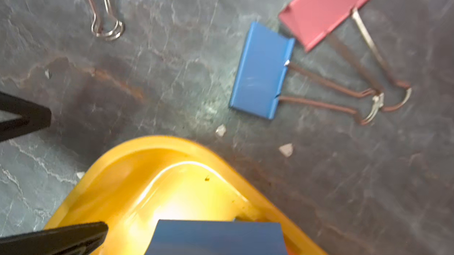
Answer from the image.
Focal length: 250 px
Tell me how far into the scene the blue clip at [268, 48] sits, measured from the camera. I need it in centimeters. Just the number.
15.4
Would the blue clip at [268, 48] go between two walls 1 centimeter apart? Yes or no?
no
